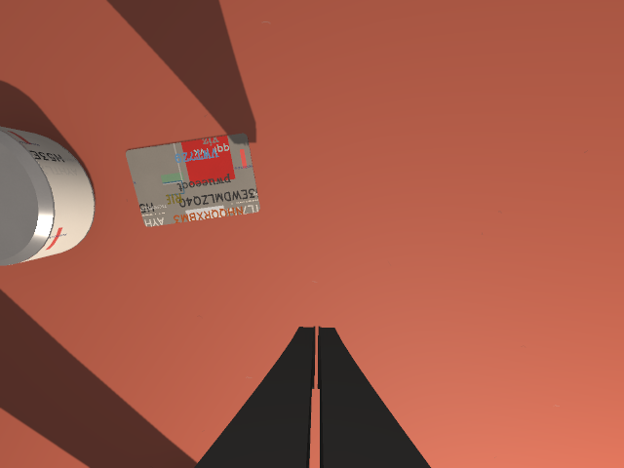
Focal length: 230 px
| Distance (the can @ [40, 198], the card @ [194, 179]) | 81 mm |
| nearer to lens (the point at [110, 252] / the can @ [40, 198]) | The can @ [40, 198] |
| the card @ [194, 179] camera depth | 164 mm |
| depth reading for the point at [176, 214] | 169 mm |
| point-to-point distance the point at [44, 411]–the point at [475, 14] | 446 mm |
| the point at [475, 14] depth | 144 mm |
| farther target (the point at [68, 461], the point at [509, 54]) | The point at [68, 461] |
